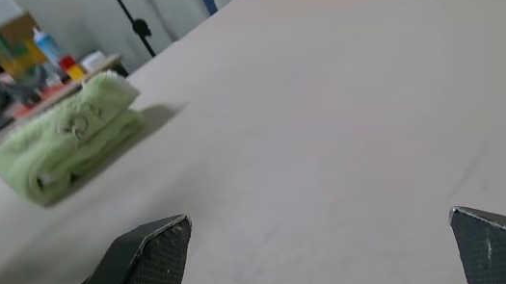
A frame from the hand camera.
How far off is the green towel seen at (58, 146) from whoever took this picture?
0.37 m
